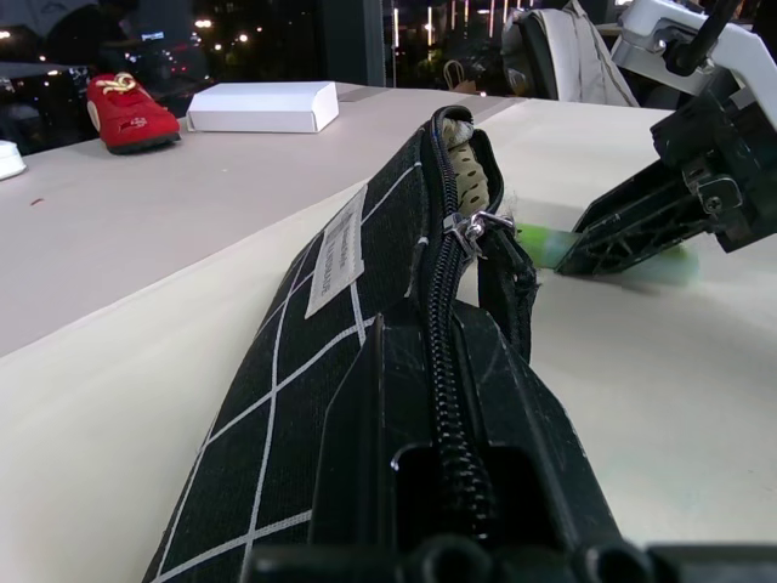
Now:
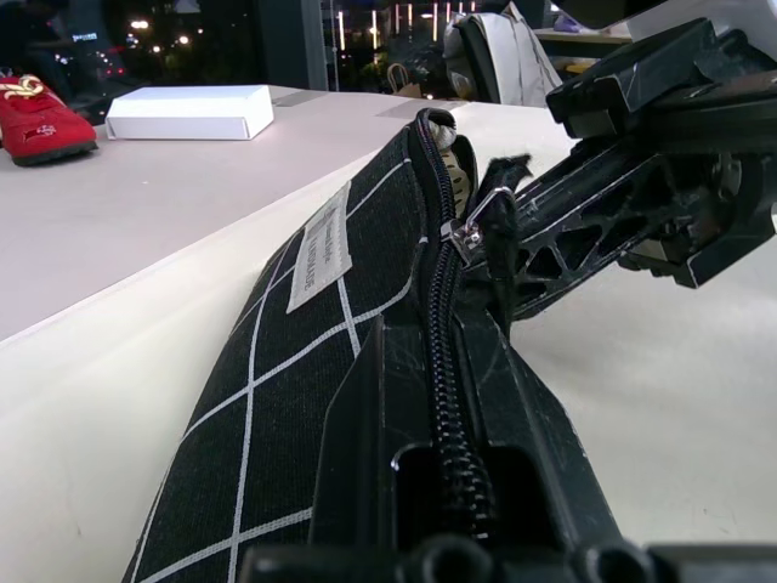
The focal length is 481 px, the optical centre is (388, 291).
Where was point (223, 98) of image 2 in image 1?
[294, 94]
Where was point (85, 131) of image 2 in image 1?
[171, 123]
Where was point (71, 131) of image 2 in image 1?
[159, 123]
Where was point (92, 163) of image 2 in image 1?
[175, 153]
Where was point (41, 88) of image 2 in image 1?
[134, 84]
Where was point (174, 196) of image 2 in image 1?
[253, 183]
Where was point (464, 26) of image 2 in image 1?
[524, 22]
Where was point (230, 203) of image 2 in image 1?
[305, 191]
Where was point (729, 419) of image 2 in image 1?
out of view
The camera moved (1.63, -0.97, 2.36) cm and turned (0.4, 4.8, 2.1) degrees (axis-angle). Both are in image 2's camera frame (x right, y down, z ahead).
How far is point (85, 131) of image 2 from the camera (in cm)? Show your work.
In image 1: (171, 123)
Lens distortion: small
Without the rotation = (171, 123) rotated by (-0.4, -4.8, -2.1) degrees = (115, 129)
Shift in x = 115 − 85 = 30 px
Pixels from centre = 115 − 388 = -273 px
Depth = (focal length × move right − pixels from centre × move ahead) / shift = (481 × 1.63 − (-273) × 2.36) / 30 = (784.03 − (-644.28)) / 30 = 1428.31 / 30 = 47.6 cm
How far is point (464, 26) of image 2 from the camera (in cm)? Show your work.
In image 1: (524, 22)
Lens distortion: small
Without the rotation = (524, 22) rotated by (-0.4, -4.8, -2.1) degrees = (471, 27)
Shift in x = 471 − 464 = 7 px, too small to triangulate
Estimated depth ≈ 100.7 cm
